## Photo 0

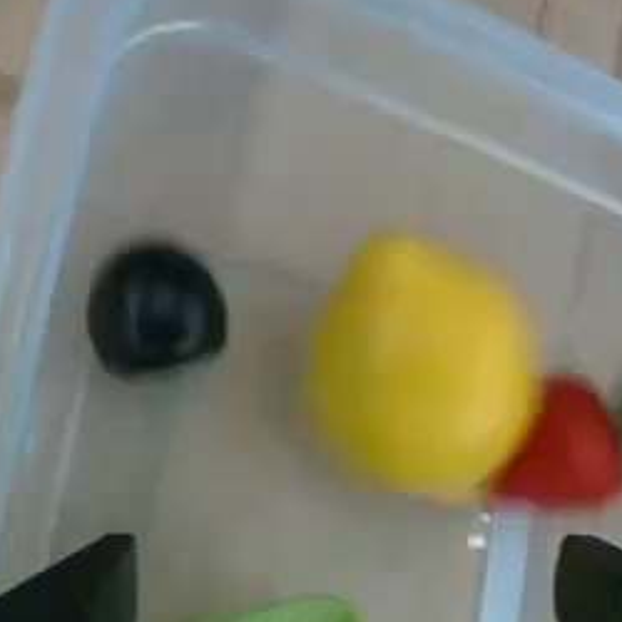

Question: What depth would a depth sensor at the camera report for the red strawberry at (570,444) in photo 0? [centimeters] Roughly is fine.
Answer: approximately 18 cm

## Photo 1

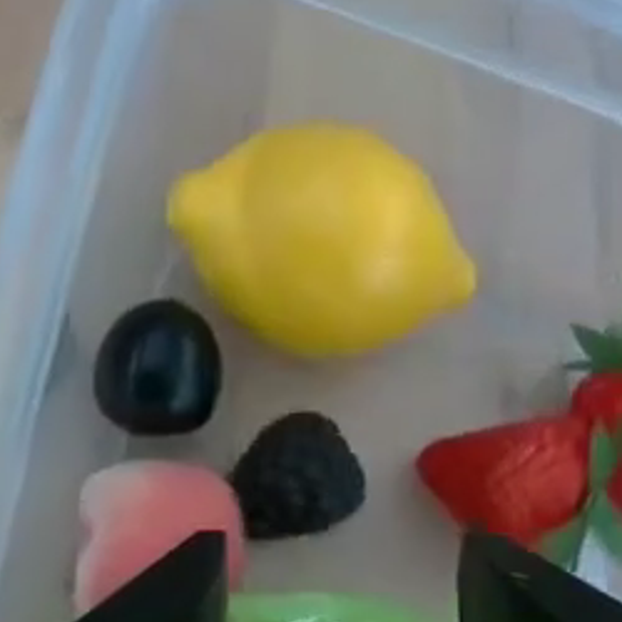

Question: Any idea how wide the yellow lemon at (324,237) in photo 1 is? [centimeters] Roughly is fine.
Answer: approximately 5 cm

